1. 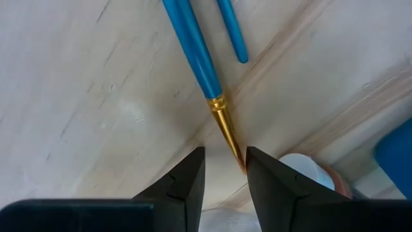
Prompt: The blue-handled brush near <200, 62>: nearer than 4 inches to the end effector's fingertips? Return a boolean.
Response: True

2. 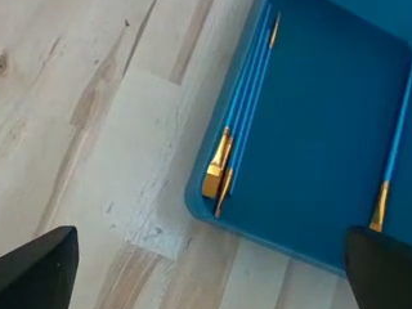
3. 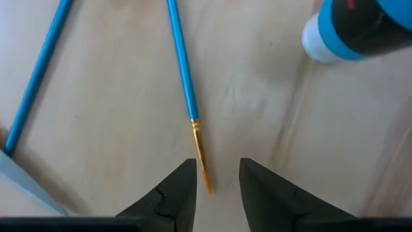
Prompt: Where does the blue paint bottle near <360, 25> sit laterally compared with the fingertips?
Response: Right by 1.6 inches.

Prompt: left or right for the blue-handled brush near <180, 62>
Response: Left.

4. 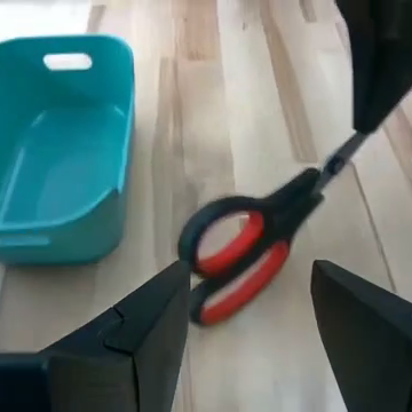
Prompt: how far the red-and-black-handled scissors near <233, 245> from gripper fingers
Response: Approximately 2.8 inches.

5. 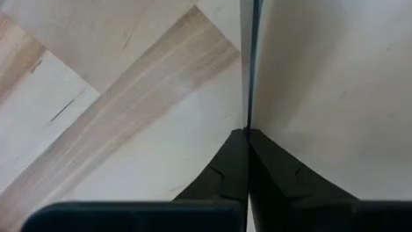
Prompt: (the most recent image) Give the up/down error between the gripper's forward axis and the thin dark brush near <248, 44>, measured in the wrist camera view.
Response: Up by 1.5 inches.

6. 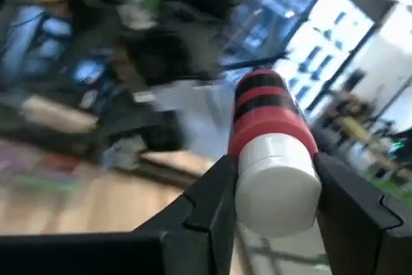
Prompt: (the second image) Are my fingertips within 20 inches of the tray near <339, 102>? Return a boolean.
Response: True

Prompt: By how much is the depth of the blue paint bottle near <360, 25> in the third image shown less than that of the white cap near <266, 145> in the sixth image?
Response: 0.9 inches.

